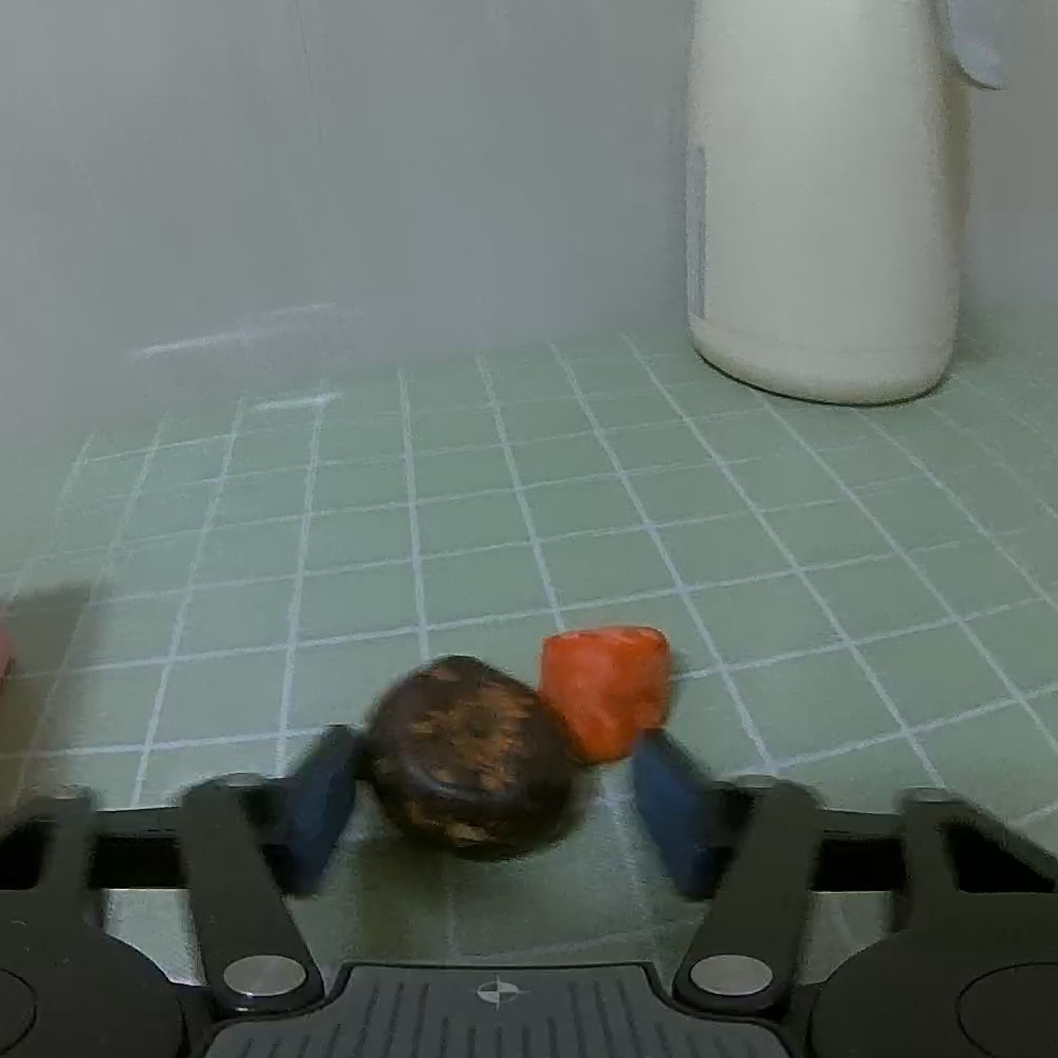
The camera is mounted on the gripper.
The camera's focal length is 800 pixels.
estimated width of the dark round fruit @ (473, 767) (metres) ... 0.040
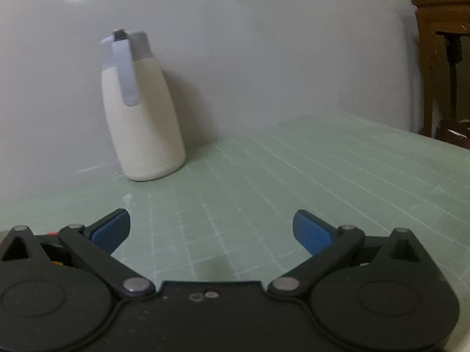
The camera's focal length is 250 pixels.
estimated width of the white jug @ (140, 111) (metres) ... 0.120
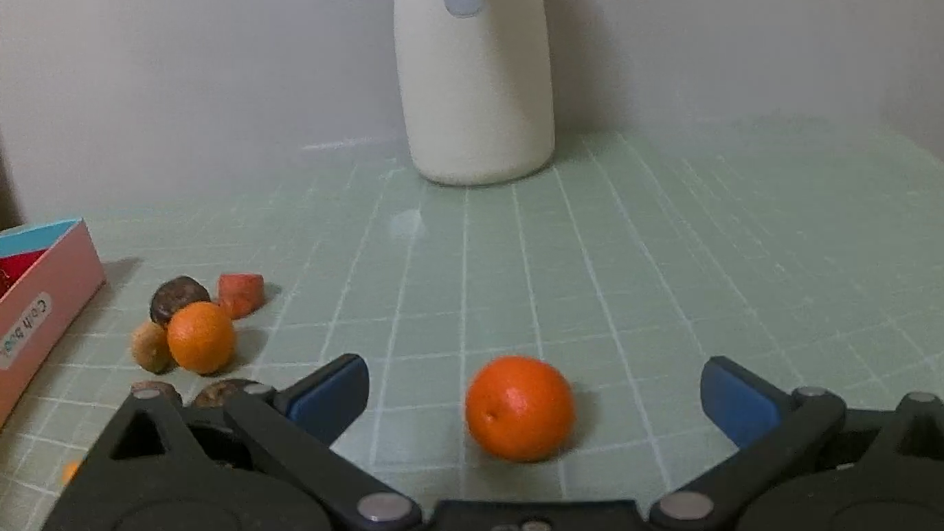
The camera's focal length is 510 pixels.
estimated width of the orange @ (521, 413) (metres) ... 0.038
